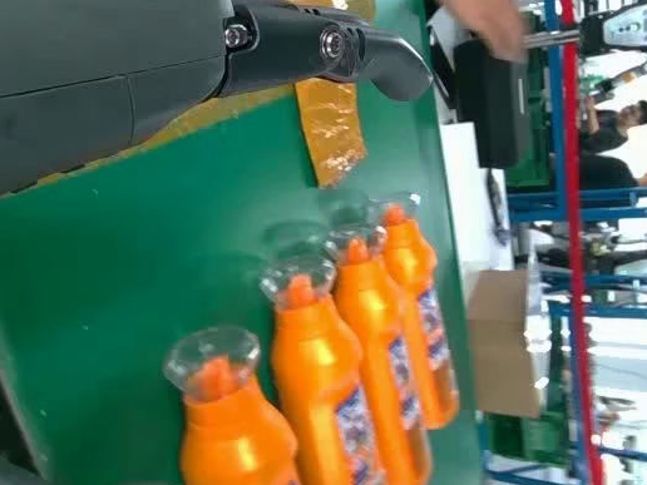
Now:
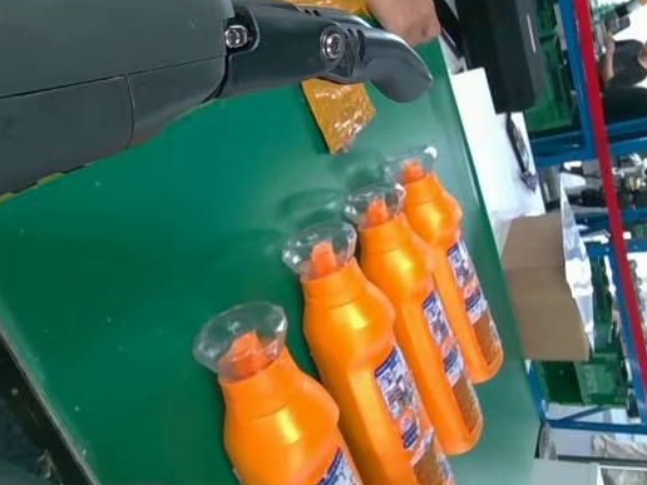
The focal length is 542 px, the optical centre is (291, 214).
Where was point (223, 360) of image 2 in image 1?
[192, 380]
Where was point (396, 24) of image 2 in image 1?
hidden
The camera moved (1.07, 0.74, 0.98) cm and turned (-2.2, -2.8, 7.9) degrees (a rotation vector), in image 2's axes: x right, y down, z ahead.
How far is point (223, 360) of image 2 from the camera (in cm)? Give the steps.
In image 1: (192, 380)
Lens distortion: small
Corrected for the turn = (192, 380) rotated by (2.2, 2.8, -7.9) degrees = (242, 366)
Parallax in x = 242 - 223 = 19 px
Pixels from centre = 242 - 291 = -49 px
Depth = (focal length * move right - pixels from centre * move ahead) / parallax = (542 * 1.07 - (-49) * 0.98) / 19 = (579.94 - (-48.02)) / 19 = 627.96 / 19 = 33.1 cm
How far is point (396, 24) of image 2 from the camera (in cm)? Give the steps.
In image 1: hidden, so can't triangulate
Depth by eye ~ 62.5 cm
